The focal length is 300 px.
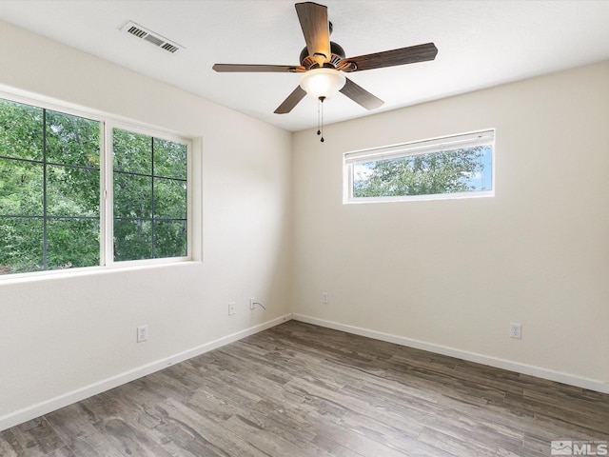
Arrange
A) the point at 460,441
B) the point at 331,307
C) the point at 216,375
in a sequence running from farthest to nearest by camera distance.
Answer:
the point at 331,307 > the point at 216,375 > the point at 460,441

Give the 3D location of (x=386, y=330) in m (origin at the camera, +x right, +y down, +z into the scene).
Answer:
(0.90, 1.11, 3.31)

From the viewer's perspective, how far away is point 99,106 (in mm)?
2254

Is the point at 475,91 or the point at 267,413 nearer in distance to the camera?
the point at 267,413

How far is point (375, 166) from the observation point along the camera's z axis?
3.47 m

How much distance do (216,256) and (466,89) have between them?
2.82 meters

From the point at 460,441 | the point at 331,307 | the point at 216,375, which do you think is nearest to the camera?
the point at 460,441

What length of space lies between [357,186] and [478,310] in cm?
178

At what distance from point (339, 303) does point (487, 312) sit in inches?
60.7

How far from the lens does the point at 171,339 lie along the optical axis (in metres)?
2.72

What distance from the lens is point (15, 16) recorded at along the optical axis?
1791mm

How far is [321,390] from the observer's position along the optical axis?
2.30 metres

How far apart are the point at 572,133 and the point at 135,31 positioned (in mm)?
3211

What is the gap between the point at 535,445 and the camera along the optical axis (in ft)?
5.67

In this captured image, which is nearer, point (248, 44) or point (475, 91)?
point (248, 44)

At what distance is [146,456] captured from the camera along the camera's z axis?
163 cm

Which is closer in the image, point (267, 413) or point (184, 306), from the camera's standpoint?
point (267, 413)

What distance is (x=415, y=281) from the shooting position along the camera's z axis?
3.11m

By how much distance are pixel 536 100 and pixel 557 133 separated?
1.05 ft

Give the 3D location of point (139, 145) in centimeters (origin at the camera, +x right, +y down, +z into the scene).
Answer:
(-143, -72, 263)

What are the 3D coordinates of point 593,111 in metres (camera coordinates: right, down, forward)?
(2.17, -0.87, 2.28)

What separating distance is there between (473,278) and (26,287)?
11.3 ft

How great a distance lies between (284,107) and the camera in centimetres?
212
